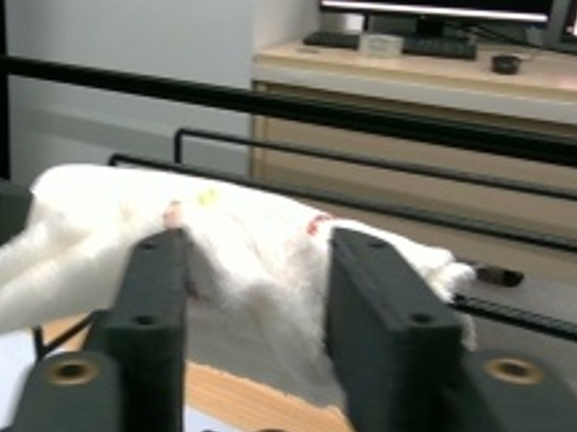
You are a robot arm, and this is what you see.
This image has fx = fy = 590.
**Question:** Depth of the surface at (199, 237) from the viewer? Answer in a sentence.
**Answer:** The surface at (199, 237) sits about 5.0in away.

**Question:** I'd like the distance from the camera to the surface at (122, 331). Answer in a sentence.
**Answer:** The surface at (122, 331) sits about 2.8in away.

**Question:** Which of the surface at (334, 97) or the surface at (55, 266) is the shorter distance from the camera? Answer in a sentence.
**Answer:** The surface at (55, 266) is closer to the camera.

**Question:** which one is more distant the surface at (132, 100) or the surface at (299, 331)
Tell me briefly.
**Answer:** The surface at (132, 100), by depth.

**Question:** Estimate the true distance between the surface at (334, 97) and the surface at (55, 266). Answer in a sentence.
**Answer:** The distance is about 51.0in.

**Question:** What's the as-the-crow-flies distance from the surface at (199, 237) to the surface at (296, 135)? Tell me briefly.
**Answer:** Looks like 55.1in.

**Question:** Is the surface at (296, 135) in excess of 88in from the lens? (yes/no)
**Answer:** No

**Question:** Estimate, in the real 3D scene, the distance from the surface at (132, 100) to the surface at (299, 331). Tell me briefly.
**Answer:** Roughly 63.9in in a straight line.

